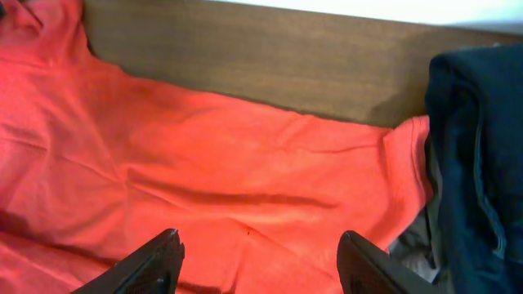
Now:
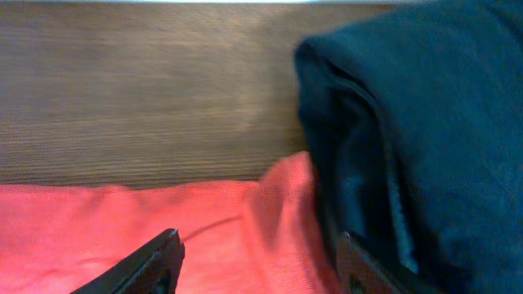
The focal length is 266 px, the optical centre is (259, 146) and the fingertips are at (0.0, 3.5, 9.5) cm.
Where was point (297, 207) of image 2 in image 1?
[417, 143]
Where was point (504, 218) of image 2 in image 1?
out of view
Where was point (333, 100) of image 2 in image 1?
[452, 91]
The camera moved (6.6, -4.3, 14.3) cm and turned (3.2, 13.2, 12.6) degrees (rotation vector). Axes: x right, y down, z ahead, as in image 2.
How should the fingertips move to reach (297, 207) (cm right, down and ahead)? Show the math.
In image 1: (417, 143)
Lens distortion: small
With the camera's turn undone = (417, 143) rotated by (-3.2, -13.2, -12.6) degrees = (341, 133)
Shift in y = 133 - 207 = -74 px
Pixels from centre = 133 - 146 = -13 px
Depth = (focal length · move down - pixels from centre · move ahead) / shift = (266 · (-4.3) - (-13) · 14.3) / (-74) = (-1143.8 - (-185.9)) / (-74) = -957.9 / (-74) = 12.9 cm
Right of the camera = (x - centre x) · depth / focal length = (297 - 259) · 12.9 / 266 = 1.8 cm
Down from the camera = (y - centre y) · depth / focal length = (207 - 146) · 12.9 / 266 = 3.0 cm
From the fingertips = (right, down, depth) - fingertips = (1.8, 3.0, 12.9) - (0.0, 3.5, 9.5) = (1.8, -0.5, 3.4) cm
Would the fingertips close on that exact spot? no
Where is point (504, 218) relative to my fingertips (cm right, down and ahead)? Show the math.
In image 1: out of view, so can't triangulate
Depth ≈ 8.1 cm
Right of the camera = (x - centre x) · depth / focal length = (504 - 259) · 8.1 / 266 = 7.5 cm
Down from the camera = (y - centre y) · depth / focal length = (218 - 146) · 8.1 / 266 = 2.2 cm
From the fingertips = (right, down, depth) - fingertips = (7.5, 2.2, 8.1) - (0.0, 3.5, 9.5) = (7.5, -1.3, -1.4) cm
Would the fingertips close on that exact spot? no
